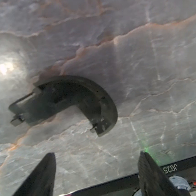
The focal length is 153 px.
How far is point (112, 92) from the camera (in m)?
0.093
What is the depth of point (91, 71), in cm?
8.2
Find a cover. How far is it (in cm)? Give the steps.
Position in the image: (71, 99)
Edge pixels: (21, 97), (117, 109)
Apparent size = √((117 − 21)² + (109 − 97)²) = 97 px
Physical size ≈ 5.8 cm
Distance from the camera = focal length × physical size / apparent size = 153 × 5.8 / 97 = 9.1 cm
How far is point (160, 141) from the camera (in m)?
0.132
